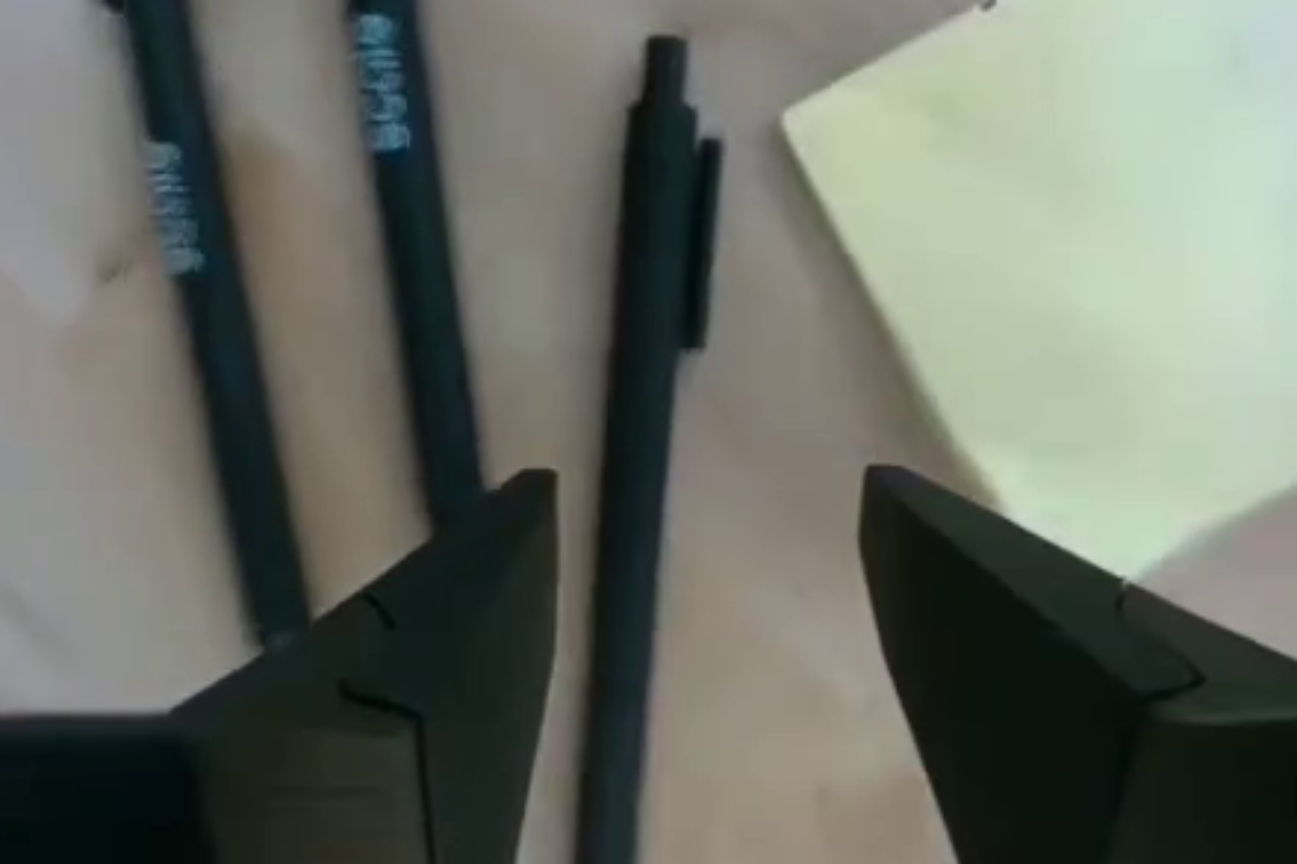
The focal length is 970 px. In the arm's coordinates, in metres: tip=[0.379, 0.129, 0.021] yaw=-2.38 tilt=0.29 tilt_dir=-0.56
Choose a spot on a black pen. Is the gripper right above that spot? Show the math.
Black pen: at (187, 157)
Going straight down, the gripper lands at: (724, 467)
Gap right in the image ~ -0.075 m
Gap up in the image ~ 0.043 m
Image right, in the arm's axes = (cos(yaw), sin(yaw)) = (cos(-2.38), sin(-2.38)) = (-0.724, -0.690)
Image up, in the arm's axes = (-sin(yaw), cos(yaw)) = (0.690, -0.724)
Move = gap right * image right + gap up * image up = -0.075 * (-0.724, -0.690) + 0.043 * (0.690, -0.724) = (0.084, 0.021) m
New position = tip + move = (0.379, 0.129) + (0.084, 0.021) = (0.463, 0.150) m
Length of the move = sqrt(0.084**2 + 0.021**2) = 0.087 m
Lined up (within 0.02 m)? 0.087 >= 0.02, so no
